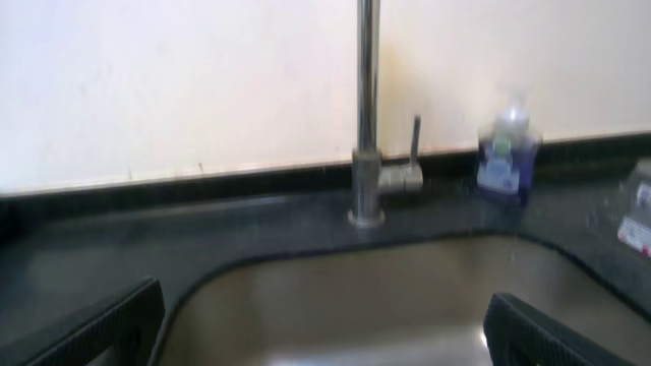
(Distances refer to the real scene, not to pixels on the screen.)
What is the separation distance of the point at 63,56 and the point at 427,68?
0.478m

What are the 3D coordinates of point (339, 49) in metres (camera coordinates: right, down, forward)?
(0.021, -0.186, 0.452)

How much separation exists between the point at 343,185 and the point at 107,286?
32.2cm

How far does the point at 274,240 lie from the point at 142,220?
207 mm

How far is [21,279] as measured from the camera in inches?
14.63

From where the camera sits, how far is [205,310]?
0.333 meters

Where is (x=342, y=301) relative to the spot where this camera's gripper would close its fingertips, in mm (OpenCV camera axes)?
(20, 94, 274)

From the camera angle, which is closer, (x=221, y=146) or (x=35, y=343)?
(x=35, y=343)

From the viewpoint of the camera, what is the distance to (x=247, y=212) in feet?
1.534

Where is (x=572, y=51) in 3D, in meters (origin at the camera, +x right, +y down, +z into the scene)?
(0.387, -0.210, 0.515)

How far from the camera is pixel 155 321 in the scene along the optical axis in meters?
0.092

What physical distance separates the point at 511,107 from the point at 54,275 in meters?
0.670

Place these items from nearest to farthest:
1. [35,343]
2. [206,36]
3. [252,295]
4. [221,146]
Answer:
[35,343]
[252,295]
[206,36]
[221,146]

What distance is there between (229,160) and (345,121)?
0.180 m

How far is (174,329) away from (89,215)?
0.908 feet

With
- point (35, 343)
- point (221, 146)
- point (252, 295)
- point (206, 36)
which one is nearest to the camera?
point (35, 343)

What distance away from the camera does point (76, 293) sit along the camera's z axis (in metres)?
0.350

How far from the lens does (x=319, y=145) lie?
1.646 feet

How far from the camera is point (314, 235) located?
410mm

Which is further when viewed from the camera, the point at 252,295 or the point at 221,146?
the point at 221,146

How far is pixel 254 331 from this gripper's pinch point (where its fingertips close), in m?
0.286

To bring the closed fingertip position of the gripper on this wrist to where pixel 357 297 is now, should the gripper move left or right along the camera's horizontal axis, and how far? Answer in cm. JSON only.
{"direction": "right", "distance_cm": 3.8}

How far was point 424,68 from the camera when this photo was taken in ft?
1.597

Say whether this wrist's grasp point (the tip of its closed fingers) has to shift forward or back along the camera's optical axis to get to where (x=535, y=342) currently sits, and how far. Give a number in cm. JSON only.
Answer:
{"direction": "back", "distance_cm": 2.2}

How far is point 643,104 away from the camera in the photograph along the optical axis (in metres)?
0.573

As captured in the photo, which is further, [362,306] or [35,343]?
[362,306]

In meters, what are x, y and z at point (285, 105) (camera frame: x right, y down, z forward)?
(-0.054, -0.114, 0.470)
